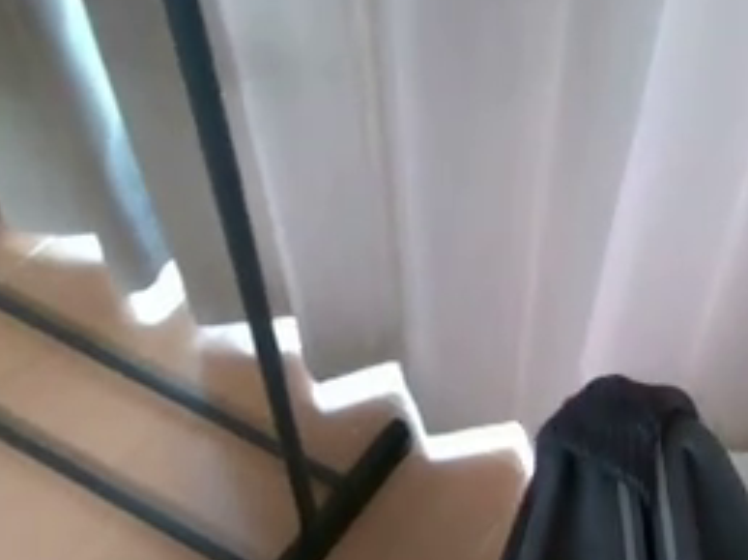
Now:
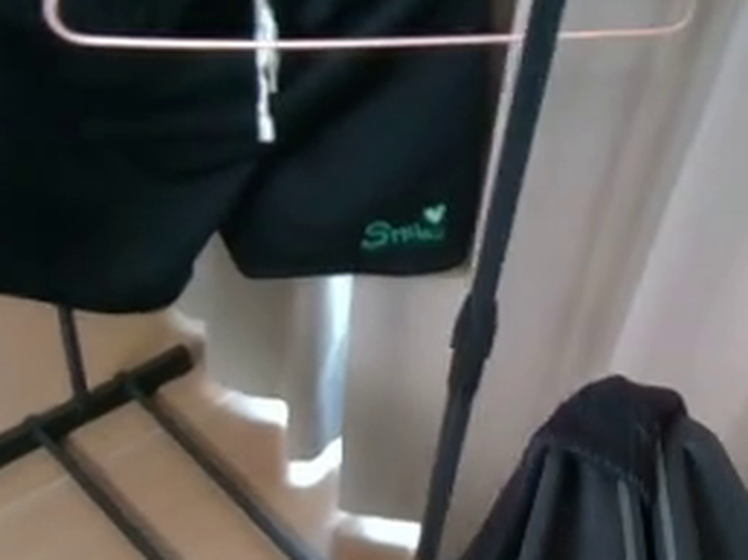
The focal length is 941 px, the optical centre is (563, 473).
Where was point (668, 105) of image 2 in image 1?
out of view
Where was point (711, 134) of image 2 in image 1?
out of view
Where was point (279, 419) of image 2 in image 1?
[96, 254]
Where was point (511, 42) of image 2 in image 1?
out of view
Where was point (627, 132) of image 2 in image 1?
out of view
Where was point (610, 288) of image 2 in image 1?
out of view
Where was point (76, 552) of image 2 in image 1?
out of view
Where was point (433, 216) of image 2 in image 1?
out of view
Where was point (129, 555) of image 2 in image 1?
out of view
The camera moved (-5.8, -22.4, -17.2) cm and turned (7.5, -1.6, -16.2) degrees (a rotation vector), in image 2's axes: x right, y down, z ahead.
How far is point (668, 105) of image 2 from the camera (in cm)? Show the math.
In image 1: out of view, so can't triangulate
Depth ≈ 74.2 cm
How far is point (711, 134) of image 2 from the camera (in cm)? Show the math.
In image 1: out of view, so can't triangulate
Depth ≈ 70.5 cm
